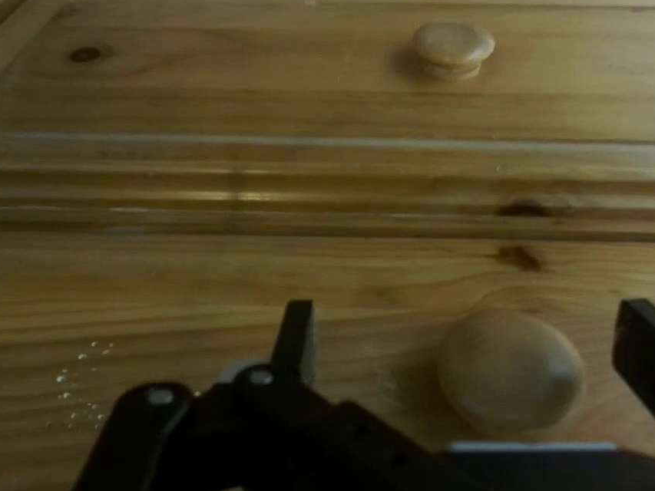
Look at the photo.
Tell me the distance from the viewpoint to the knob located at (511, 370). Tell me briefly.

Roughly 17.9 centimetres.

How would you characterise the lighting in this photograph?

The lighting is rather dim, with much of the scene in shadow.

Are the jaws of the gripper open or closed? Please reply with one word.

Open

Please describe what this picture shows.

The picture shows a black gripper positioned in front of wooden furniture fitted with round wooden knobs.

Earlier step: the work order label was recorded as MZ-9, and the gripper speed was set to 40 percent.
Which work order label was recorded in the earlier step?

The recorded work order label was MZ-9.

